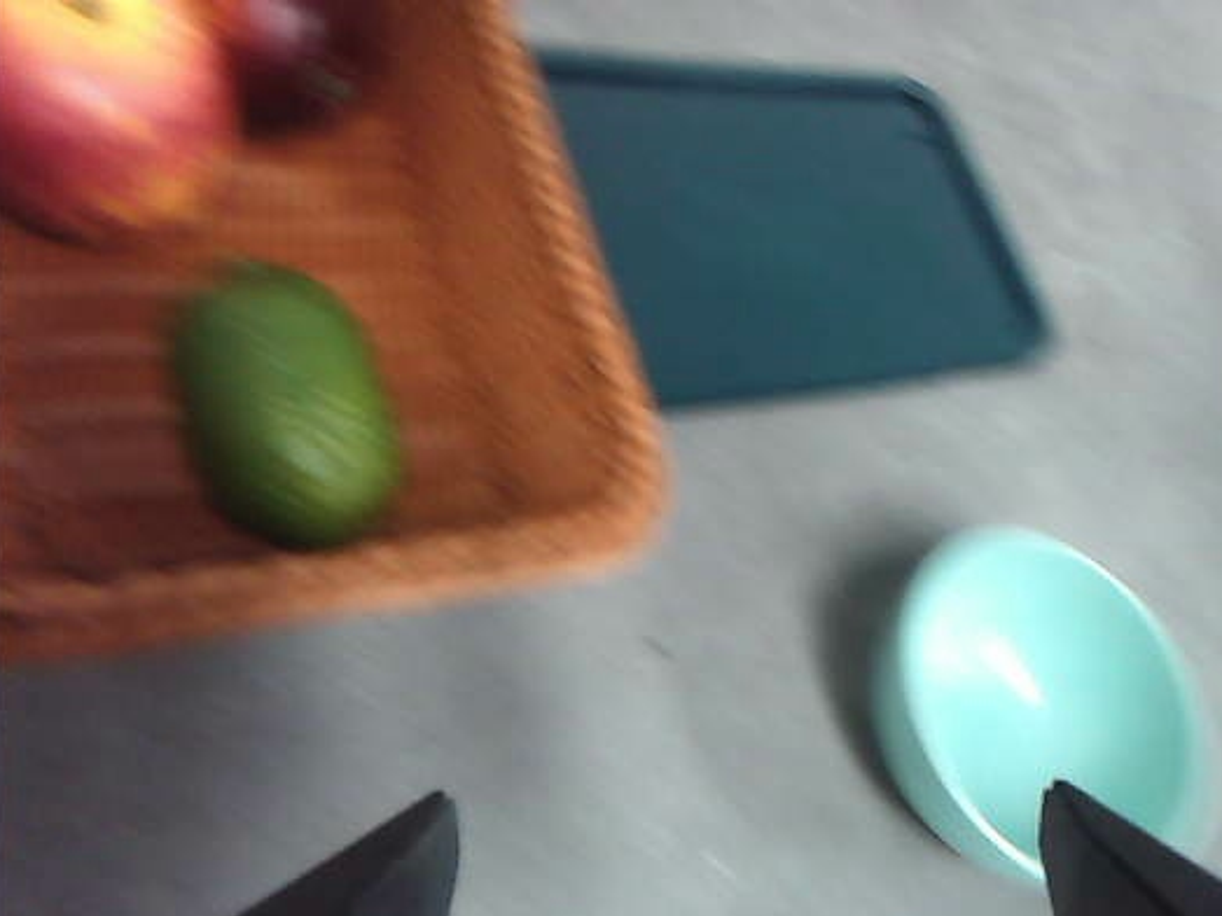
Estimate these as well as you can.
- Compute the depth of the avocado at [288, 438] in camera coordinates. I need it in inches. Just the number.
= 10.6
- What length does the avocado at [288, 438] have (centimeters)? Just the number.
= 8.1
